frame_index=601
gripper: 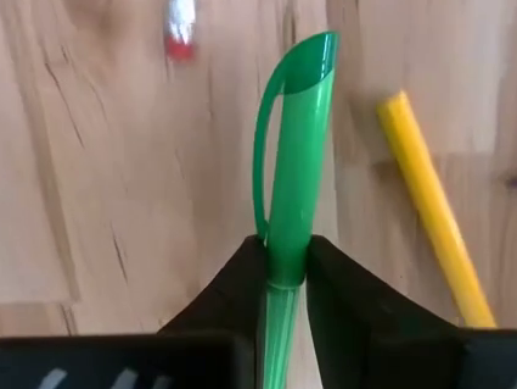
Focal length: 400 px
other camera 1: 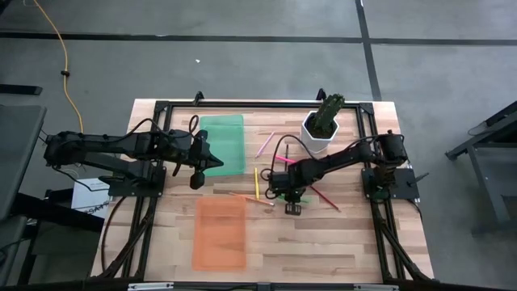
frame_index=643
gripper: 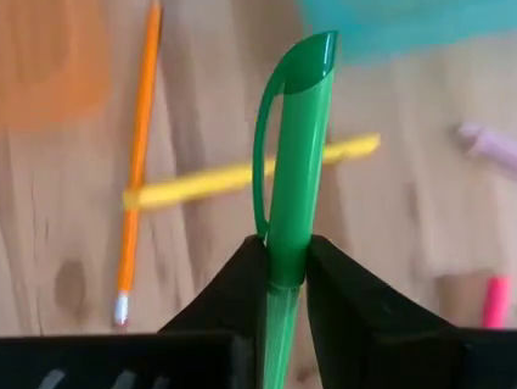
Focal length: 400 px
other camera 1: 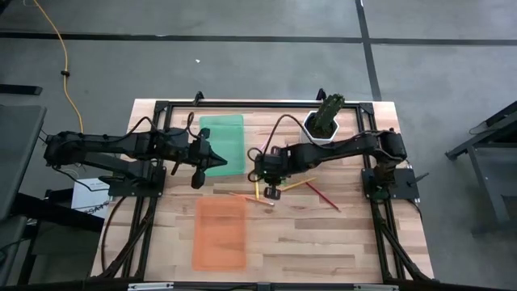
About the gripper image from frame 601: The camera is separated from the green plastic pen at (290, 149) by 10 centimetres.
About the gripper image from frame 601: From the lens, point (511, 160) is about 11 centimetres away.
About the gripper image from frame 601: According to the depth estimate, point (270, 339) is 11 centimetres from the camera.
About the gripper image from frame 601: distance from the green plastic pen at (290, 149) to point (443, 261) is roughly 6 centimetres
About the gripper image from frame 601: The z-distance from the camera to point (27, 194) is 13 centimetres.
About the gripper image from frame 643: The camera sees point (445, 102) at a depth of 23 centimetres.
